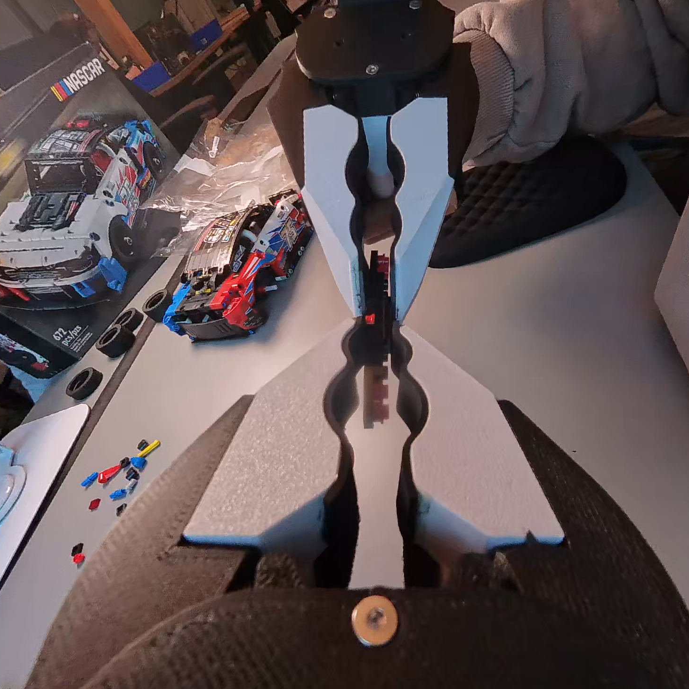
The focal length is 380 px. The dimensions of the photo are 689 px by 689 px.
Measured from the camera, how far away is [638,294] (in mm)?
236

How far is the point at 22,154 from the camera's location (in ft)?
1.78

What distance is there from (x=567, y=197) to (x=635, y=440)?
205 mm

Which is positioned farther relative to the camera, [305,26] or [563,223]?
[563,223]

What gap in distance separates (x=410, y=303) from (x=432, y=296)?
184 millimetres

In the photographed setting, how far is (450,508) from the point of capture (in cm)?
6.6

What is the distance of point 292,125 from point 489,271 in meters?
0.20

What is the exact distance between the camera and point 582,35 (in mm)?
245

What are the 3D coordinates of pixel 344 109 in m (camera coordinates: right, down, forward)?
(0.002, -0.109, 0.184)

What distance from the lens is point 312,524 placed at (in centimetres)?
6.7

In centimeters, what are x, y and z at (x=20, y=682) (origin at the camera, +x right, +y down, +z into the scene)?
(-22.5, 23.9, 28.0)

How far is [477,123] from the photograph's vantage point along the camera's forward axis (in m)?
0.25

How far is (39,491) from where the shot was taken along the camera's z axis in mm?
417

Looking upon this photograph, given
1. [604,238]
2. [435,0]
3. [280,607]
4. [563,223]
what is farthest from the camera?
[563,223]

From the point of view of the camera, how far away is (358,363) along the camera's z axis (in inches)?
5.21

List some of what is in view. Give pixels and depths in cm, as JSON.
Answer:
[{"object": "grey table", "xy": [538, 349], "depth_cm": 24.7}]

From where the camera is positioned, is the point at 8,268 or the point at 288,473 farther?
the point at 8,268

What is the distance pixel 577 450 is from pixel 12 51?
2.562 feet
